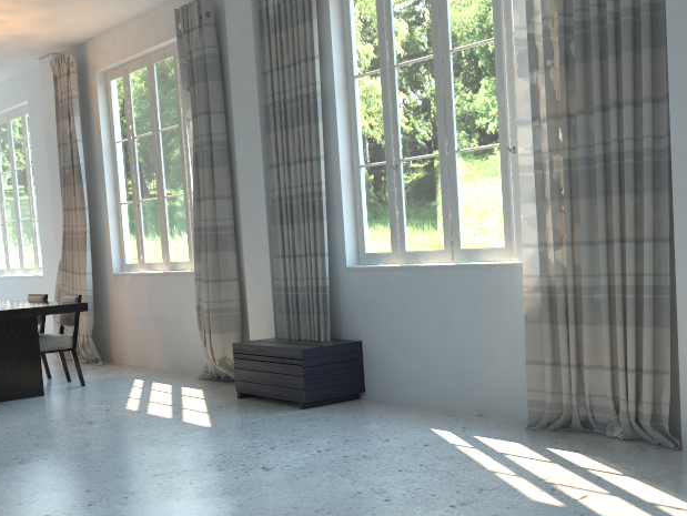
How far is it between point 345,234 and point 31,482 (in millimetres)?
2794

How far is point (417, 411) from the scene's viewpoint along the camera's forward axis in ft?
20.2

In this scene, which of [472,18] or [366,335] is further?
[366,335]

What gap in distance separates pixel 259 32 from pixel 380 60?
127cm

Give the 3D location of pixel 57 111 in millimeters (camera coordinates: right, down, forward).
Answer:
(-2926, -1491, 10457)

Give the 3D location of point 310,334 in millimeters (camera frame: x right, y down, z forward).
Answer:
(-238, 552, 7096)

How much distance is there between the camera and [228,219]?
796 centimetres

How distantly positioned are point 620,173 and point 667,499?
1751 mm

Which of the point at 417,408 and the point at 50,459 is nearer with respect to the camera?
the point at 50,459

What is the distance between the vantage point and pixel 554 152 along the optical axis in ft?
16.9

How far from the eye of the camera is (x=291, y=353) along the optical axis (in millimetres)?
6601

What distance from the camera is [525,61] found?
5.35m

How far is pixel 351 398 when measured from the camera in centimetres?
677

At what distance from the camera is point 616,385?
16.2 feet

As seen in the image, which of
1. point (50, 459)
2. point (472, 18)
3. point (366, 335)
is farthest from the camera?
point (366, 335)

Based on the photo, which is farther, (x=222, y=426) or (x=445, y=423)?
(x=222, y=426)

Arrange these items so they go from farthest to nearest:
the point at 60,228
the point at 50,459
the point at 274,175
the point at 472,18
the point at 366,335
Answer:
the point at 60,228
the point at 274,175
the point at 366,335
the point at 472,18
the point at 50,459

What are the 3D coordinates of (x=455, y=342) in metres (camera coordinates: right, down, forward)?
(0.69, 0.52, 6.01)

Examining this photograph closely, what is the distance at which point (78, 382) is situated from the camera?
8.84 metres

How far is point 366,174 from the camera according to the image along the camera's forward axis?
680 centimetres

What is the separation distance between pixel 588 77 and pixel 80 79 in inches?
264

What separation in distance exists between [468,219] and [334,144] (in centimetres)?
133

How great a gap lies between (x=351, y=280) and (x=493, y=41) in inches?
77.1
